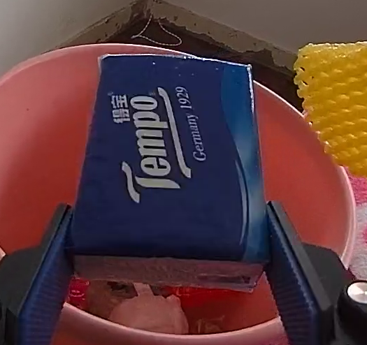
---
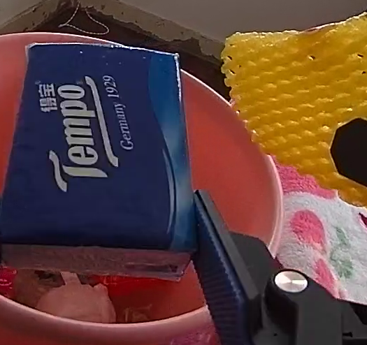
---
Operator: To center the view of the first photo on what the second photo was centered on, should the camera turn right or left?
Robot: Right
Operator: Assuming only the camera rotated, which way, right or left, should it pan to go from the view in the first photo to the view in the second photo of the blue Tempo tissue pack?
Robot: Right
